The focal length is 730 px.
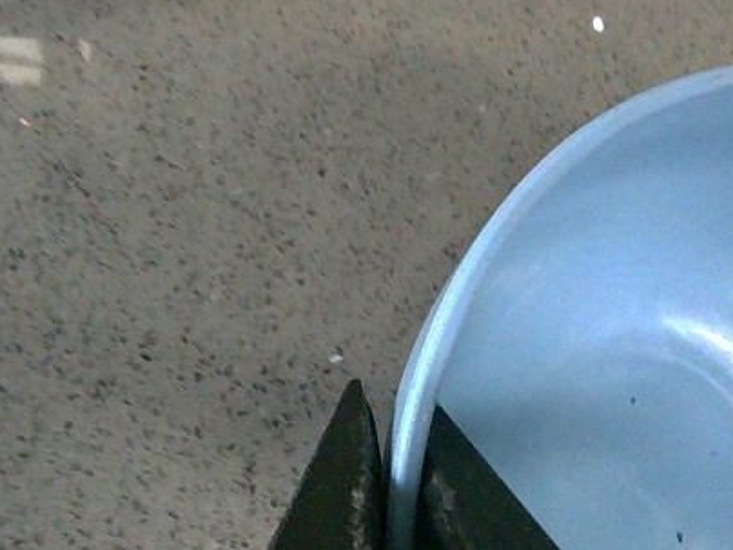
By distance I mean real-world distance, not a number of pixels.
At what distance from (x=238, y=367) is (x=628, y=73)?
0.17 meters

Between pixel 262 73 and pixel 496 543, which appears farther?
pixel 262 73

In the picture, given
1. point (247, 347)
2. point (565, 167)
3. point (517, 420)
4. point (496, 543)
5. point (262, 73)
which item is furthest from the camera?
point (262, 73)

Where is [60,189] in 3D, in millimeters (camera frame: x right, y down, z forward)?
(-89, -25, 204)

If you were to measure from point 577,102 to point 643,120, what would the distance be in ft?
0.52

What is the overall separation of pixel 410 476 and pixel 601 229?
0.07 m

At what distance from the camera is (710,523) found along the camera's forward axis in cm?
14.0

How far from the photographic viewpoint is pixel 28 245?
0.644ft

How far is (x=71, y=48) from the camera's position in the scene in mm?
221

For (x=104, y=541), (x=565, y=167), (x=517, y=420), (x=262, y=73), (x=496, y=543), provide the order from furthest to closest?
(x=262, y=73) > (x=104, y=541) > (x=517, y=420) > (x=565, y=167) > (x=496, y=543)

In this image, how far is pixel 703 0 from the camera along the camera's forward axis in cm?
27.3

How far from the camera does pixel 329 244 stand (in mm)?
212

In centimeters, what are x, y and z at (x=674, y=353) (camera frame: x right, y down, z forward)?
(5.8, 1.5, 14.2)

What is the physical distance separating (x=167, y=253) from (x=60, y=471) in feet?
0.21

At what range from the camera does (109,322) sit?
0.19m

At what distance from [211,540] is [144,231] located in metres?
0.09

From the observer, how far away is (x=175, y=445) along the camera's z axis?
18.5 cm

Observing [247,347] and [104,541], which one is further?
[247,347]

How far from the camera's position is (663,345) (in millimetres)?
141

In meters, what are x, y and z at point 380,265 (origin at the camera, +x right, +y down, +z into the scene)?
(0.004, -0.003, 0.213)

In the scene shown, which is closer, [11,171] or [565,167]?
[565,167]

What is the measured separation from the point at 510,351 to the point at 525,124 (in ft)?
0.42

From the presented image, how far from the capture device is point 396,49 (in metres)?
0.24
